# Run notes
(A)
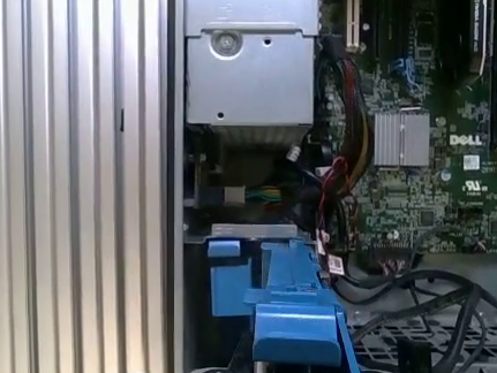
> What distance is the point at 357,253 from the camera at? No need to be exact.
15 inches.
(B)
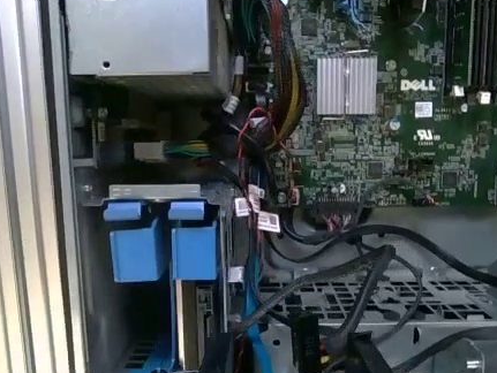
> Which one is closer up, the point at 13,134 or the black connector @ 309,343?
The black connector @ 309,343.
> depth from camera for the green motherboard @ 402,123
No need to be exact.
14 inches.
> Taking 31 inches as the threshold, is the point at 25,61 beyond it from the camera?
No.
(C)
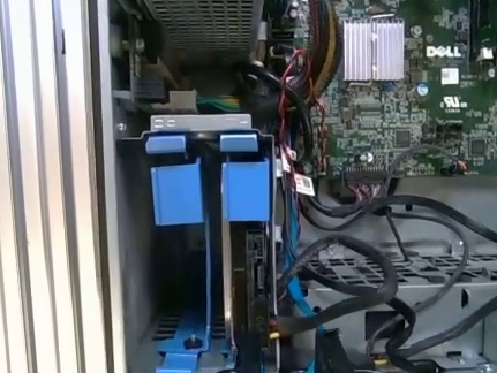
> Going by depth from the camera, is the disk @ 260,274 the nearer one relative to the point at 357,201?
Yes.
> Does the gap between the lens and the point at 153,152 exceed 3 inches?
Yes.
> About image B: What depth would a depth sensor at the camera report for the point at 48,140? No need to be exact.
15 inches.
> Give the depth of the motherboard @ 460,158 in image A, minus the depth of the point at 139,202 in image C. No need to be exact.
5 inches.
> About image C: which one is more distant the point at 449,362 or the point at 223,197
The point at 449,362.
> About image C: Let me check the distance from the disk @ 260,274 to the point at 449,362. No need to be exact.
5 inches.
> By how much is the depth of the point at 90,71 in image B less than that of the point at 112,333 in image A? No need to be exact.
7 inches.
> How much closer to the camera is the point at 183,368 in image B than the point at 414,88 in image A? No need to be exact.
5 inches.
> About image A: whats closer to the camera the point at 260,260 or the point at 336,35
The point at 260,260.
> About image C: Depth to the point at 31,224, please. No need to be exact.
14 inches.
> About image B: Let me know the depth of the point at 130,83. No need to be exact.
9 inches.
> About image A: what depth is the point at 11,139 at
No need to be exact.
15 inches.
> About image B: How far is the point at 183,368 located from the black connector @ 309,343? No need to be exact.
4 inches.
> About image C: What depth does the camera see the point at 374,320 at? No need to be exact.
10 inches.
